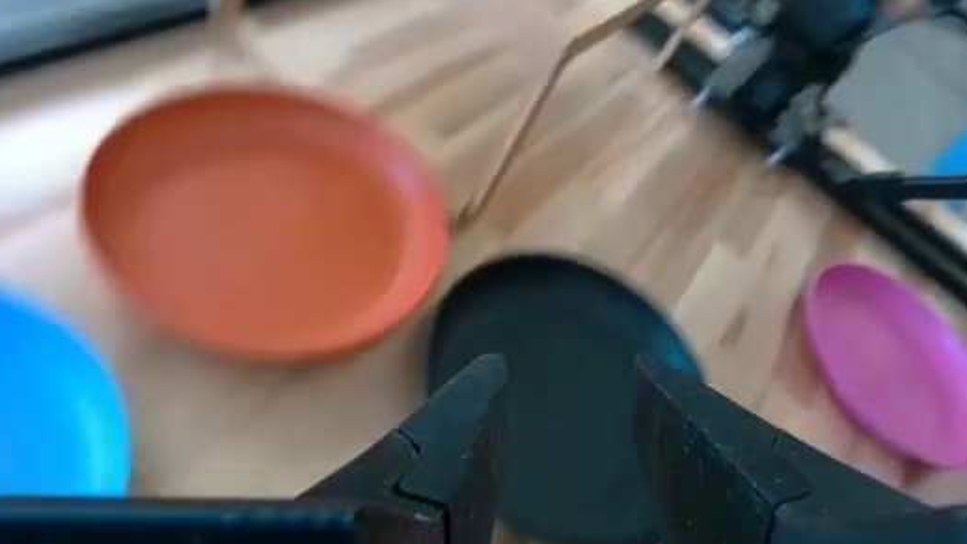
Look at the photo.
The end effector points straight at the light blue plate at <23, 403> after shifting 23.0 centimeters left and 8.7 centimeters down.
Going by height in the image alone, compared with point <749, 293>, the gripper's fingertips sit lower.
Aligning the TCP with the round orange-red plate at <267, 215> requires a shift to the left.
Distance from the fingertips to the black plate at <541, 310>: 30.3 centimeters.
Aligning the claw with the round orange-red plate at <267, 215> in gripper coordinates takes 16.7 centimeters left and 3.5 centimeters down.
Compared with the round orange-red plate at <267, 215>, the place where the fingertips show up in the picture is lower.
